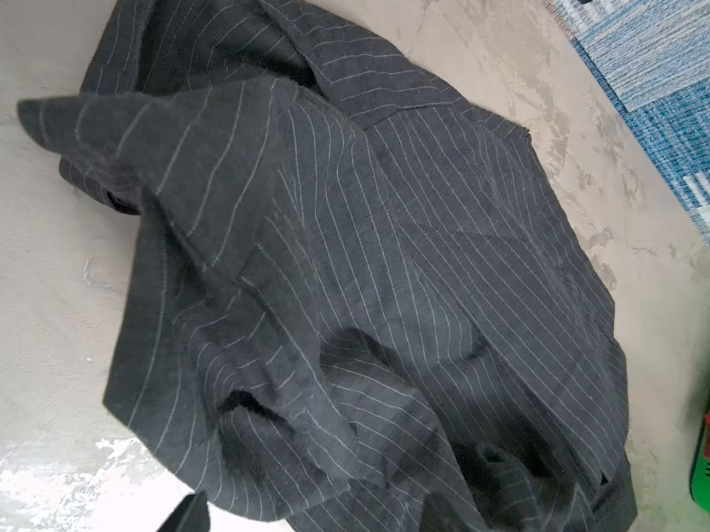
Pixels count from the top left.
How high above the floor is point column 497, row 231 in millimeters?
18
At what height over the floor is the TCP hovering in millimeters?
178
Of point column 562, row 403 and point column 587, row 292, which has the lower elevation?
point column 587, row 292
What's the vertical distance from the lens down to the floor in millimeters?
265
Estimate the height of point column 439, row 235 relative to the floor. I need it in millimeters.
18
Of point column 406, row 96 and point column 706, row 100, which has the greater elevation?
point column 706, row 100
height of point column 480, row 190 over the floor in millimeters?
19
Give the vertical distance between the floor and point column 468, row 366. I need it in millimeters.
15
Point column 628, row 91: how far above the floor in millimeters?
0
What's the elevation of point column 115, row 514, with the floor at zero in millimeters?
0
